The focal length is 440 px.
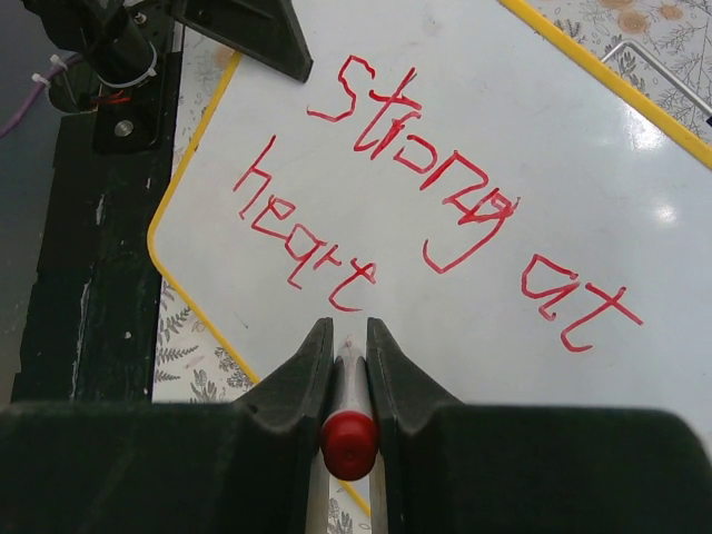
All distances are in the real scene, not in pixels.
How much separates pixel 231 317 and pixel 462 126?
193 mm

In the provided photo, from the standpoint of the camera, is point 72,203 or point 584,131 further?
point 72,203

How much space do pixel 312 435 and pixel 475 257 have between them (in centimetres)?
17.6

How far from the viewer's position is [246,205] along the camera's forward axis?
28.2 centimetres

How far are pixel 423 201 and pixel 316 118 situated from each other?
7.9 centimetres

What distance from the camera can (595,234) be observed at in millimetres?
203

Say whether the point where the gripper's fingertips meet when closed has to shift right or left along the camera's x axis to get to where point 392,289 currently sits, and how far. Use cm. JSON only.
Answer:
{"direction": "right", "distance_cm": 2.2}

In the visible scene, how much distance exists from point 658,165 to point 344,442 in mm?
192

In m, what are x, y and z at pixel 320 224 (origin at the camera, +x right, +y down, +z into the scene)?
(-0.021, -0.029, 0.262)

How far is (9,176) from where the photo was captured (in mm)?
439

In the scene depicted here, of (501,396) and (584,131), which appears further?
(501,396)

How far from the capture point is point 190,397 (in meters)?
0.346

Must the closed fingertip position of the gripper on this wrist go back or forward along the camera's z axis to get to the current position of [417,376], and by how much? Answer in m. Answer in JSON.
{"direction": "back", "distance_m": 0.052}

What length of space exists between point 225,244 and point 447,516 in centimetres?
27.5

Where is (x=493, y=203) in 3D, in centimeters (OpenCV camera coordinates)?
(6.9, -3.5, 21.9)

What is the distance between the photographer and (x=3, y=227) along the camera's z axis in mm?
419

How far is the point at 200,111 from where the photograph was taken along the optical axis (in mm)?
443

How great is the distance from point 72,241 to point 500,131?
1.277 ft

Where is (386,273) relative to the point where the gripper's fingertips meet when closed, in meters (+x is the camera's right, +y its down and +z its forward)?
(0.019, -0.018, 0.100)

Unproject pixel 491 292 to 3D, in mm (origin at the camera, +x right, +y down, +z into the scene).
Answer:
(70, 10, 227)

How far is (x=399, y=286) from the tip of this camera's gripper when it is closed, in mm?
102

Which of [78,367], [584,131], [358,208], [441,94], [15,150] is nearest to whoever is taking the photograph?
[584,131]

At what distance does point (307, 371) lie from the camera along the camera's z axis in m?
0.100

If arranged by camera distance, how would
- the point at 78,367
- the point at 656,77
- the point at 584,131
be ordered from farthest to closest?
the point at 656,77 > the point at 78,367 > the point at 584,131

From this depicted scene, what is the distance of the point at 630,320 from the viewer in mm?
202

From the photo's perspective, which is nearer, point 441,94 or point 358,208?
point 441,94

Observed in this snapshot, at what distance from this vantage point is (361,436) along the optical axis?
7.6 cm
